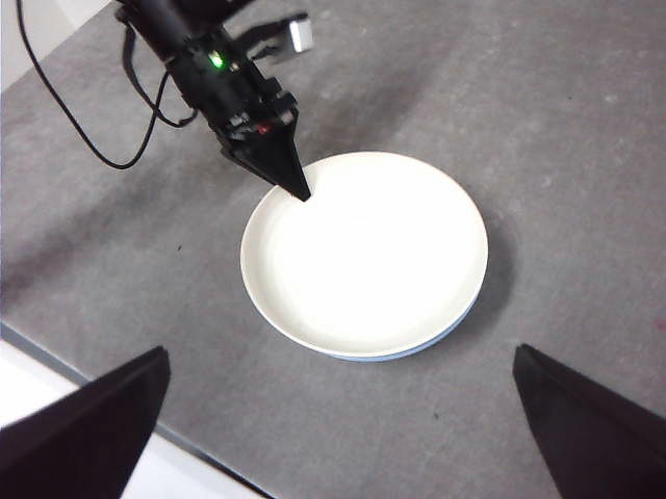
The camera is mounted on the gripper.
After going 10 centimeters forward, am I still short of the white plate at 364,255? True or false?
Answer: true
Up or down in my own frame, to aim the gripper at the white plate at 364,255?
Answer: It's down.
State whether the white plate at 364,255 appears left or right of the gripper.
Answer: Right, that's it.
